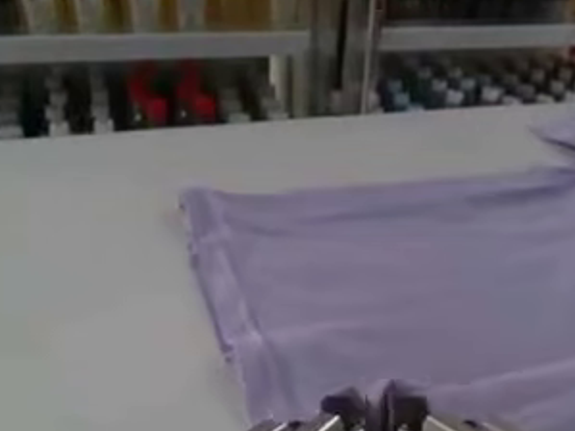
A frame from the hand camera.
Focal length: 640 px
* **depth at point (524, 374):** 29.1 centimetres
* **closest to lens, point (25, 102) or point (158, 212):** Point (158, 212)
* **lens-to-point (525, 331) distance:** 34.1 centimetres
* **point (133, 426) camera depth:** 27.8 centimetres
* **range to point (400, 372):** 31.1 centimetres
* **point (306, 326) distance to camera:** 33.8 centimetres
